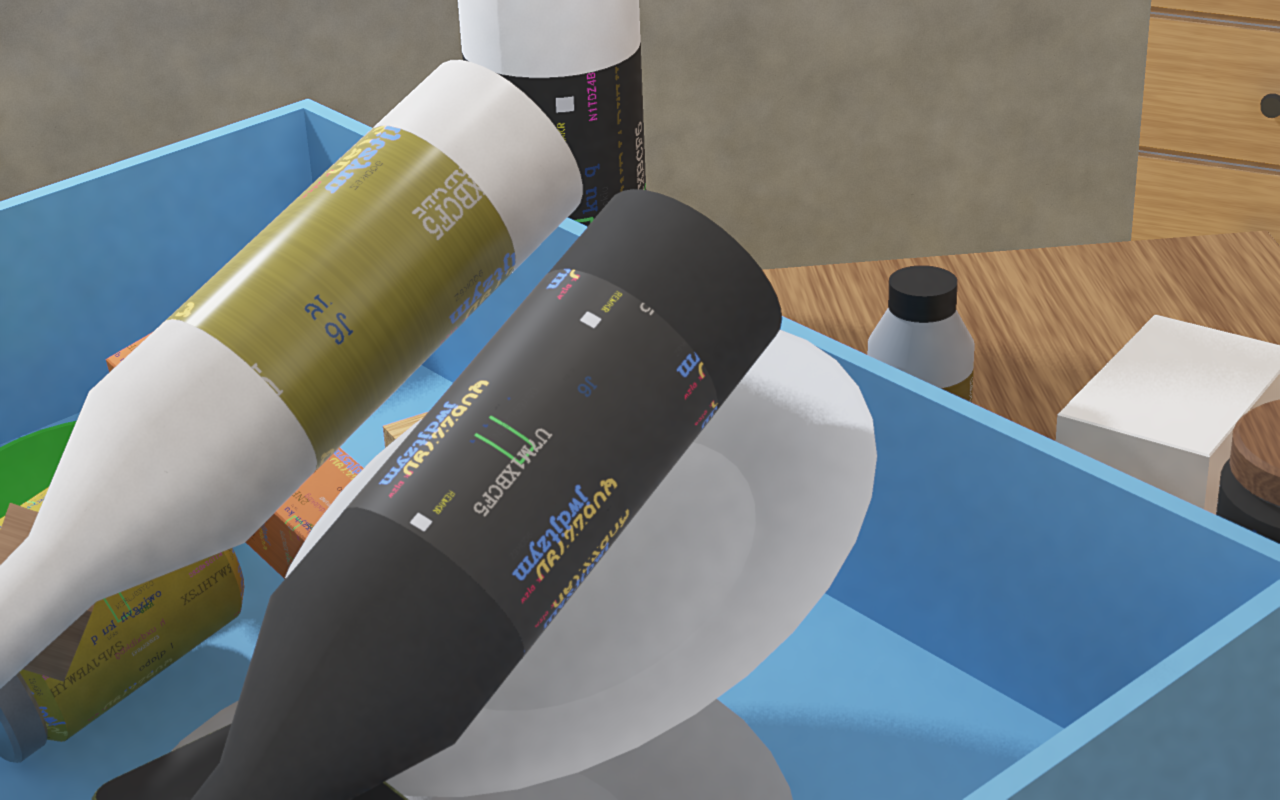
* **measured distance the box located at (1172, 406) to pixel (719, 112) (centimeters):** 54.2
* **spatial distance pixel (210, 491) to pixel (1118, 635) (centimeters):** 33.1
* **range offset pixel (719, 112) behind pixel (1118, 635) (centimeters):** 63.2
